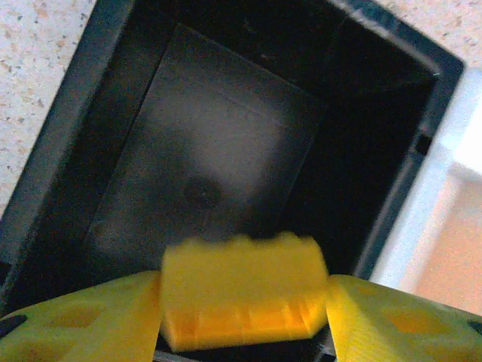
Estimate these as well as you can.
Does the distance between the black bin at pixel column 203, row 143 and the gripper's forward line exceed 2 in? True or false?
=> False.
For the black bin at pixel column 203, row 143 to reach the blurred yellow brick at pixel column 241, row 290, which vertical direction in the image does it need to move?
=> down
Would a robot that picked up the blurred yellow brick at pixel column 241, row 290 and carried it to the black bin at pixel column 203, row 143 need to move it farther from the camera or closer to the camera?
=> farther
